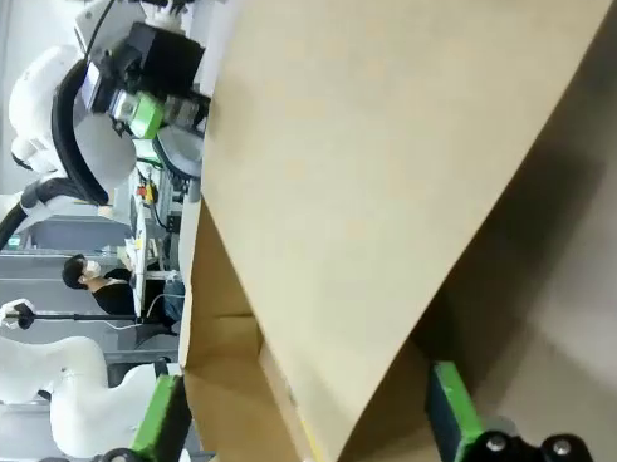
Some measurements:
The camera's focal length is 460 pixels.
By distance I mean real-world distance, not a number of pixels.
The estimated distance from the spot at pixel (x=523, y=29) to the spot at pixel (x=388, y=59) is 5.4 centimetres.
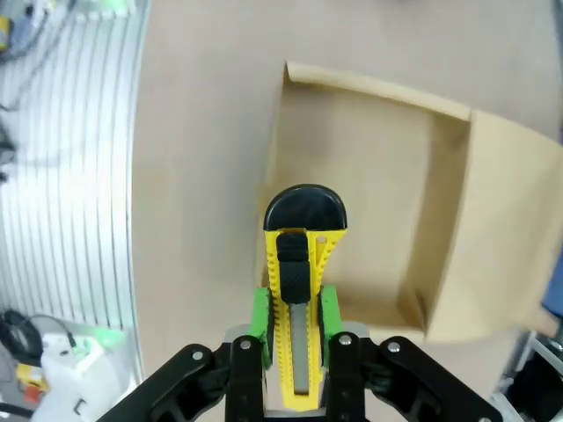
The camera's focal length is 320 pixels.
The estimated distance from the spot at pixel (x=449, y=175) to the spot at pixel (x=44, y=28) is 71.1 centimetres.
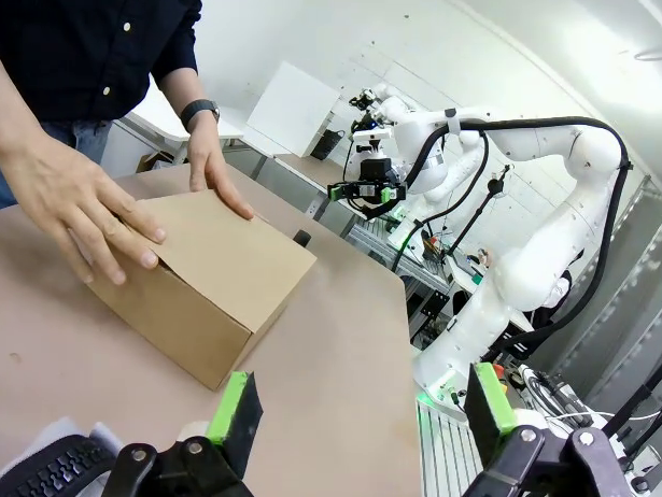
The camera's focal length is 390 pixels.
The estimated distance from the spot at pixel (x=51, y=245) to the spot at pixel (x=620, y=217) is 427.2 centimetres.
